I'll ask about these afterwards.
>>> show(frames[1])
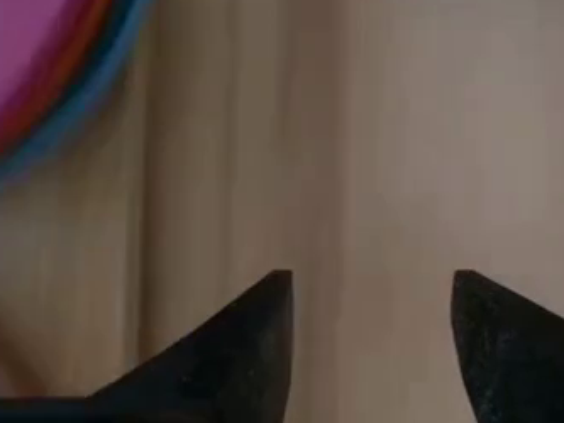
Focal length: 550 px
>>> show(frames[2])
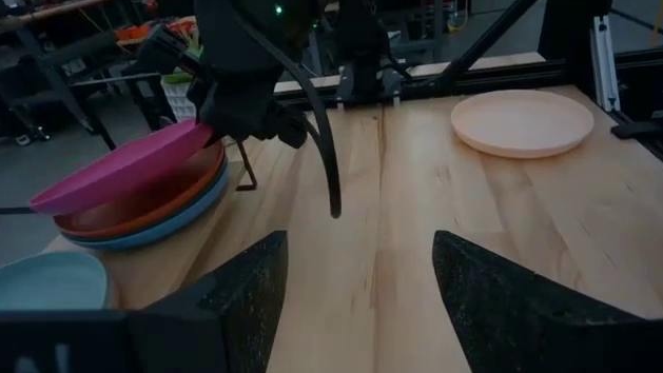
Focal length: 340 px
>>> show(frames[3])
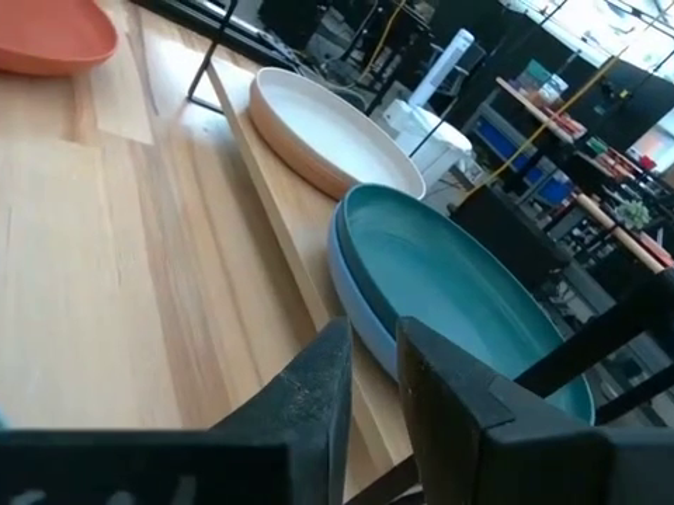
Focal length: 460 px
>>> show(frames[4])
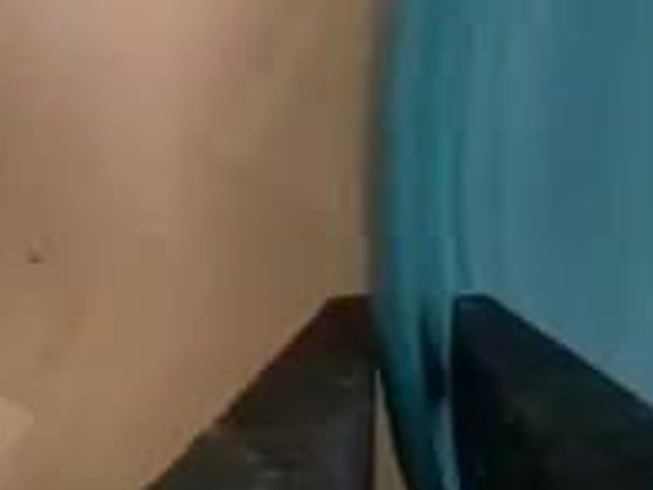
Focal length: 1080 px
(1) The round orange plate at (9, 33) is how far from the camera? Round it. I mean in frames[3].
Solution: The round orange plate at (9, 33) sits about 13 inches away.
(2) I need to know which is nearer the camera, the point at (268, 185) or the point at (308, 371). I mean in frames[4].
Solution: The point at (308, 371) is closer to the camera.
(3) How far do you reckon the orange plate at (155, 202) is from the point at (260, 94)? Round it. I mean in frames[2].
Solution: It's about 6 inches.
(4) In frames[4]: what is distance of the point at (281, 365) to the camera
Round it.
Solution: Maybe 3 inches.
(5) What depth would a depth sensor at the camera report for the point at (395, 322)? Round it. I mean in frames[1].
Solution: Roughly 8 inches from the viewpoint.
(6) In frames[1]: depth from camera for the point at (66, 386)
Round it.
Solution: Roughly 7 inches from the viewpoint.
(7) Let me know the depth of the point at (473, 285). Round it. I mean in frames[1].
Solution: The point at (473, 285) sits about 4 inches away.
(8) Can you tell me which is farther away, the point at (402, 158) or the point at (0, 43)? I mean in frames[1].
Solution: The point at (402, 158) is further.
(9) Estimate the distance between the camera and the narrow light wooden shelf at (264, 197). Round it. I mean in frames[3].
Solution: Roughly 12 inches from the viewpoint.
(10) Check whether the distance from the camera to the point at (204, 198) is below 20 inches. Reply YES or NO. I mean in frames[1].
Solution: YES
